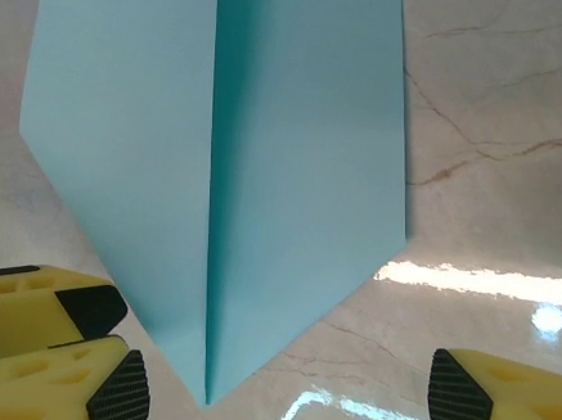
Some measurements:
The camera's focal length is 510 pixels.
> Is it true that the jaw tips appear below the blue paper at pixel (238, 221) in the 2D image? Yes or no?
Yes.
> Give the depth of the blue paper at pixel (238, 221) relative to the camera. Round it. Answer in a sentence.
Judging by eye, the blue paper at pixel (238, 221) is 0.17 meters from the camera.
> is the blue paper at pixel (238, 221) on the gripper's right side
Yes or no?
no
